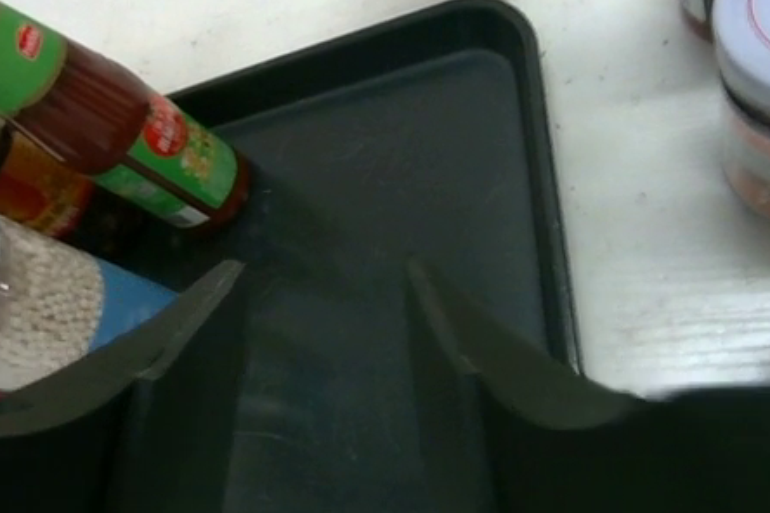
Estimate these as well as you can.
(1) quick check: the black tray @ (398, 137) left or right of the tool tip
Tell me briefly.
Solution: It's right for the black tray @ (398, 137).
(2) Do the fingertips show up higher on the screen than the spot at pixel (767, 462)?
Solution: Yes.
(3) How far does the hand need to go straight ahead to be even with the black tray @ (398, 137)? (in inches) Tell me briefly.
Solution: 6.1 inches from the fingertips.
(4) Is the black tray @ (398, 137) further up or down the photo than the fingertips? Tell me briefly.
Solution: In the photo, the black tray @ (398, 137) appears further up.
